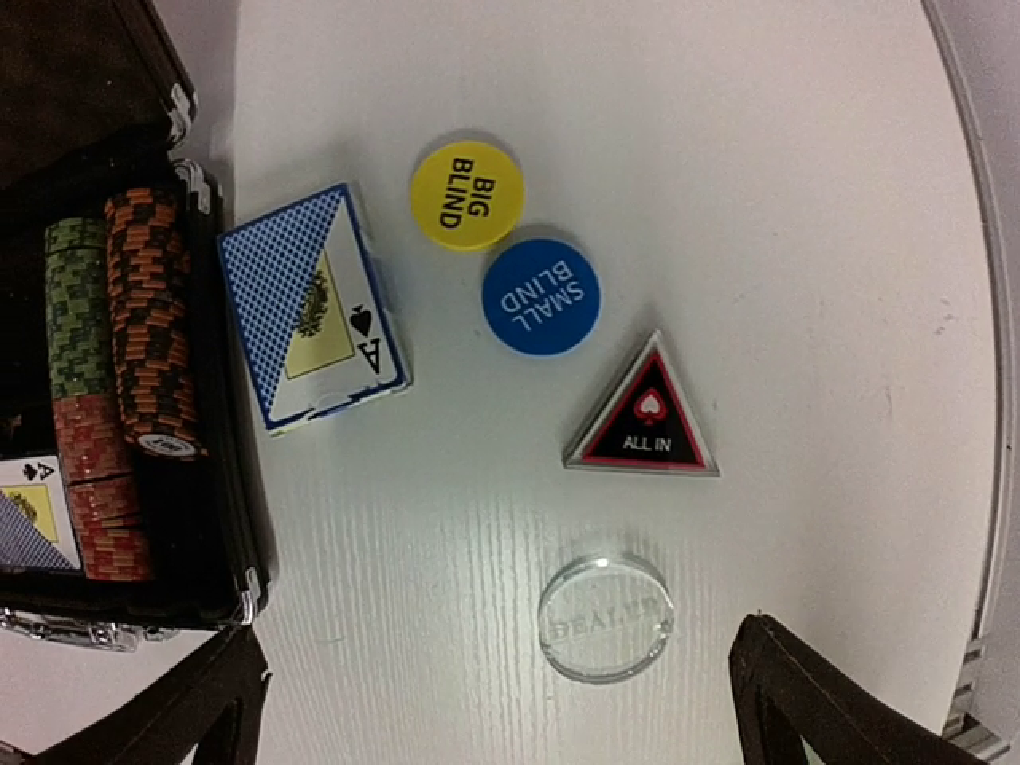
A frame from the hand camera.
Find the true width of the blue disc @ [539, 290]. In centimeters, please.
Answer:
approximately 4.9 cm
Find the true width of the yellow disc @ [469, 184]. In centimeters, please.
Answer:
approximately 4.9 cm
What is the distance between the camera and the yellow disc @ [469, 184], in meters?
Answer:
approximately 0.227 m
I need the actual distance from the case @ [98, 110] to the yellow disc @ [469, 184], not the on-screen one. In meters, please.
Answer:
approximately 0.178 m
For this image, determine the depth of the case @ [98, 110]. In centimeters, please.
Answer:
approximately 18.0 cm
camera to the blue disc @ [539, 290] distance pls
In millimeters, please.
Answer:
approximately 228 mm
